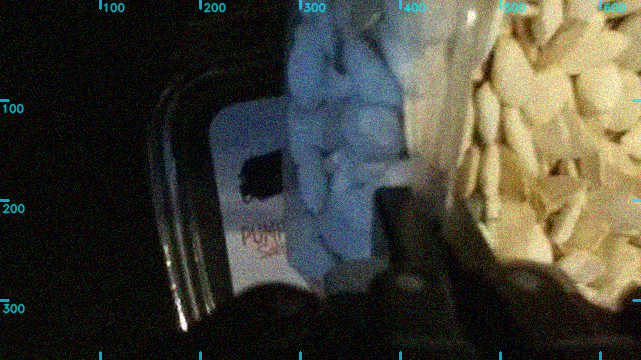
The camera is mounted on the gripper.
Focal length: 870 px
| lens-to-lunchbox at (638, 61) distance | 6.9 in. |
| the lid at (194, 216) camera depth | 10.9 in. |
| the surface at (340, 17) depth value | 6.5 in. |
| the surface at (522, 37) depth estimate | 6.4 in. |
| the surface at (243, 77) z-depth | 10.7 in. |
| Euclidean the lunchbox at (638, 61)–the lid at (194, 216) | 5.9 in. |
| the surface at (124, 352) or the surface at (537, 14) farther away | The surface at (124, 352). |
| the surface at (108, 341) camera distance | 11.0 in. |
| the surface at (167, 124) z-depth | 10.6 in. |
